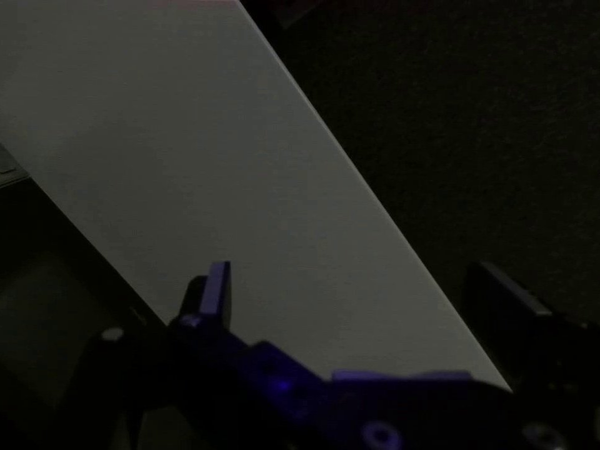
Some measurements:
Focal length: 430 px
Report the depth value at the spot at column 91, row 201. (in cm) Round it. 44 centimeters
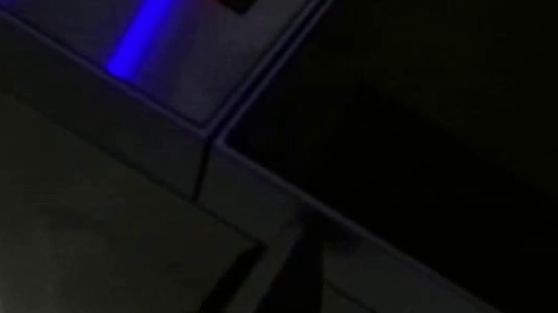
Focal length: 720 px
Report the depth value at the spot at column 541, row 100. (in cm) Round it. 17 centimeters
